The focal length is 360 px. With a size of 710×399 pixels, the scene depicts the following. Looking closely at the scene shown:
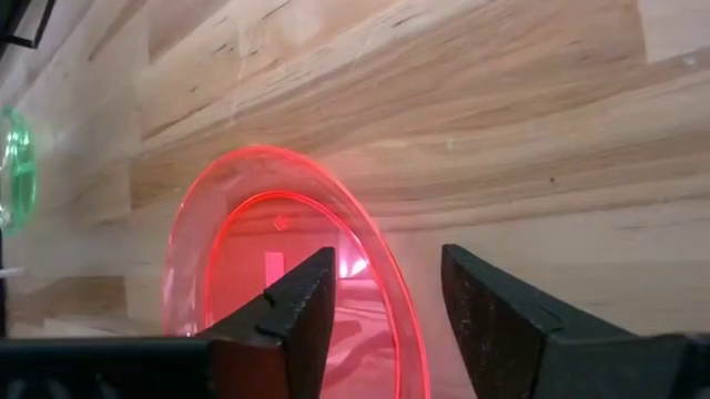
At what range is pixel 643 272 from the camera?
3.15 inches

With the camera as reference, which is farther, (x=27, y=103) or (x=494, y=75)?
(x=27, y=103)

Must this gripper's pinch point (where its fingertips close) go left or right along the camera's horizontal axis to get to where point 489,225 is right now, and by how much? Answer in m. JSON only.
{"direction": "right", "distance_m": 0.025}

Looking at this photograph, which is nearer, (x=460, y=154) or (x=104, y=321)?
(x=460, y=154)

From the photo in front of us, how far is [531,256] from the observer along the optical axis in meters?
0.09

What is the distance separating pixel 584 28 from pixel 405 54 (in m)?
0.05

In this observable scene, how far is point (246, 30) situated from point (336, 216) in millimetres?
95

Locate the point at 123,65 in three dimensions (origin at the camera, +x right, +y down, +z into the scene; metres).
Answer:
(-0.155, -0.087, 0.231)

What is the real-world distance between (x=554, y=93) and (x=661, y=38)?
0.072 ft

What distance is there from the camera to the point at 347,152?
0.13m

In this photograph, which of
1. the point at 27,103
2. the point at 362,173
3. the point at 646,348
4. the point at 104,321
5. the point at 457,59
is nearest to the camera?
the point at 646,348

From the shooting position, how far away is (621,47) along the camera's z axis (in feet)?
0.26

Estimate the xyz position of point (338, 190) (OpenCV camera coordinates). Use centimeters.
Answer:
(-0.9, -0.4, 13.2)

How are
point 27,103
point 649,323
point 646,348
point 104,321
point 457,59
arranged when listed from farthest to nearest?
1. point 27,103
2. point 104,321
3. point 457,59
4. point 649,323
5. point 646,348

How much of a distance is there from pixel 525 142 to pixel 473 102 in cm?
1.8

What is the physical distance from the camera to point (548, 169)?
0.09 metres

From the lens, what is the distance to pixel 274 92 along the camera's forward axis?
0.489 ft

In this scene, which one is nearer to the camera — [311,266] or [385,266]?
[311,266]

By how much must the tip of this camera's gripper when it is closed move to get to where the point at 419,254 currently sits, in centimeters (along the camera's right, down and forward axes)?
(0.7, -0.2, 0.4)

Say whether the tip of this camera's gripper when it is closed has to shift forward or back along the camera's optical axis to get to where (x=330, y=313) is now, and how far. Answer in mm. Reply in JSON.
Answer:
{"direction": "back", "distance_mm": 19}

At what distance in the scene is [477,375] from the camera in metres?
0.09

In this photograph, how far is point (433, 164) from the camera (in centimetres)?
10.8

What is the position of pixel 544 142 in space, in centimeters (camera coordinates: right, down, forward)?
(4.6, -1.5, 9.0)

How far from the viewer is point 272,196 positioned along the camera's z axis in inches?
6.10

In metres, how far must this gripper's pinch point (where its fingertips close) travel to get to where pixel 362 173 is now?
0.03

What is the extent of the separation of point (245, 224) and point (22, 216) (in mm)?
384

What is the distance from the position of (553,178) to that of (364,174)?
5.8 centimetres
